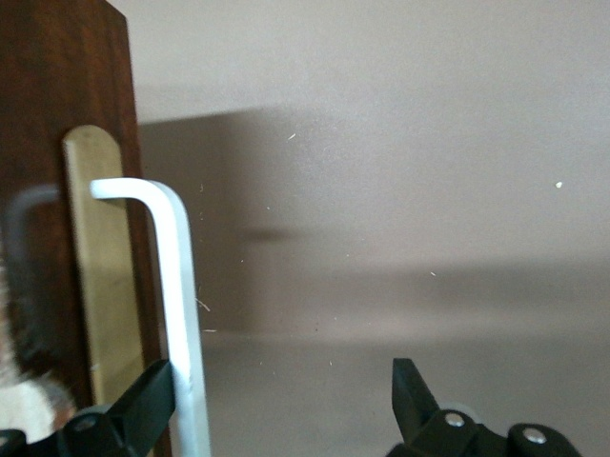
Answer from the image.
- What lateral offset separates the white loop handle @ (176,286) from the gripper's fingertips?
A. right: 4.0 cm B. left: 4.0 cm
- B
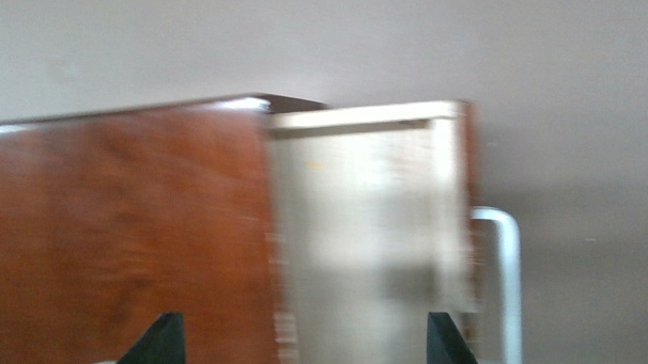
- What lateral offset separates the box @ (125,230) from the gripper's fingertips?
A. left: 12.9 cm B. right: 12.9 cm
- A
